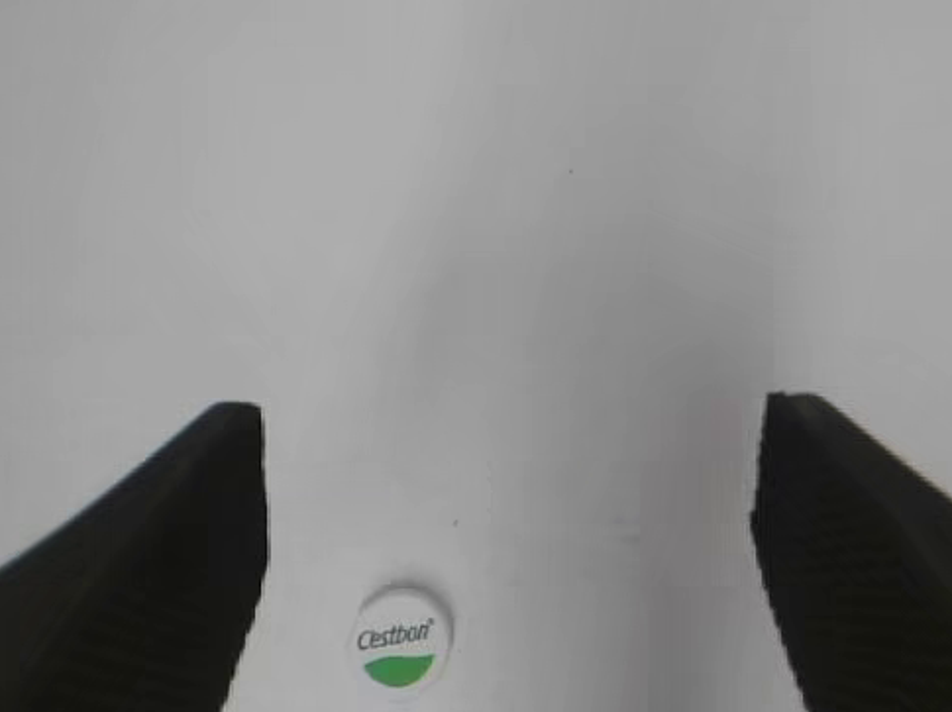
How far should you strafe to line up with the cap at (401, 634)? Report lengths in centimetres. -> 3.4 centimetres to the left
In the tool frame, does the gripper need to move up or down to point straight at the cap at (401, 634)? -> Down
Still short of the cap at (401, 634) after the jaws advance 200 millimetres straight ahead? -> No
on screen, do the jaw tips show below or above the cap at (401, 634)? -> Above
